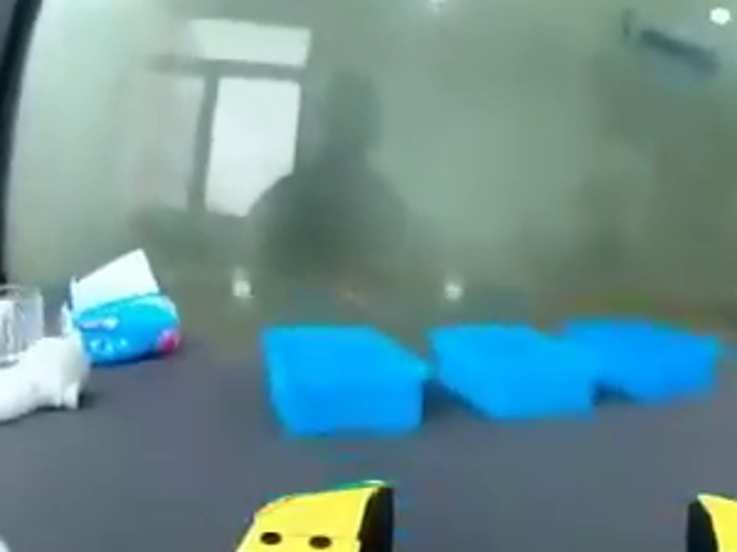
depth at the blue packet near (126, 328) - 55.1 centimetres
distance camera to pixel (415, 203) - 70.1 centimetres
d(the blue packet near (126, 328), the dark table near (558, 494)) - 47.5 centimetres
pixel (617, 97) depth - 74.6 centimetres
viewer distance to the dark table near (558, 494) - 33.1 centimetres
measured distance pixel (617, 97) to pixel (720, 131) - 24.9 centimetres
